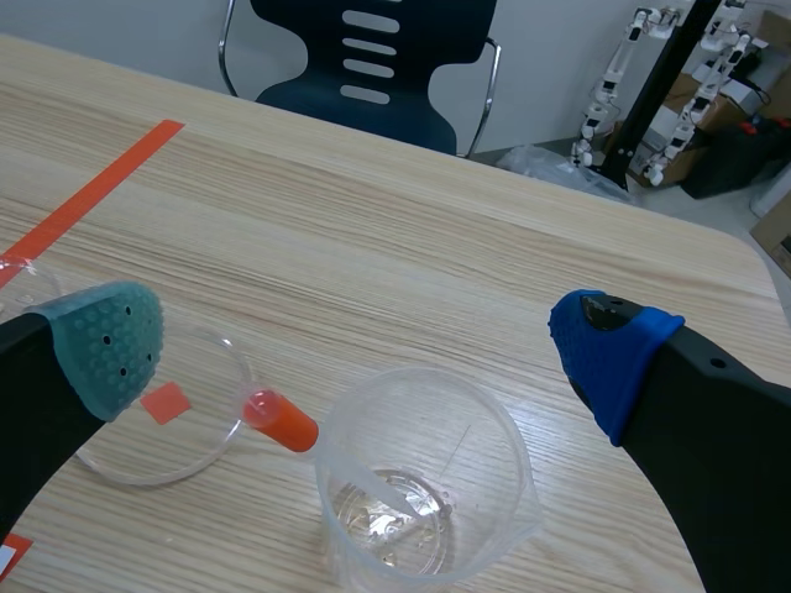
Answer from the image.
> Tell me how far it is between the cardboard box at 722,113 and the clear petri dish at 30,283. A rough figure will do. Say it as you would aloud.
Seventy-five inches.
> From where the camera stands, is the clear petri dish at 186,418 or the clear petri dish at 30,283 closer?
The clear petri dish at 186,418.
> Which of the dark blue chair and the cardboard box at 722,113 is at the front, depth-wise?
The dark blue chair.
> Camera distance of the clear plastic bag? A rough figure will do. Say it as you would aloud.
Sixty-one inches.
